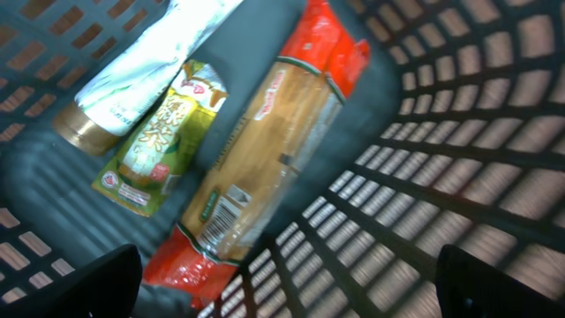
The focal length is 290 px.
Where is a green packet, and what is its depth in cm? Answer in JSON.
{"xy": [163, 137], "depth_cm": 23.2}
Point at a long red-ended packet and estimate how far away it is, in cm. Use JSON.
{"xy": [264, 151], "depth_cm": 24.6}
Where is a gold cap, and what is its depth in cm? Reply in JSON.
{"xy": [85, 130], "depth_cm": 22.6}
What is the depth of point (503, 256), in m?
0.113
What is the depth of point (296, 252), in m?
0.242
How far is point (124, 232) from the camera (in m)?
0.281
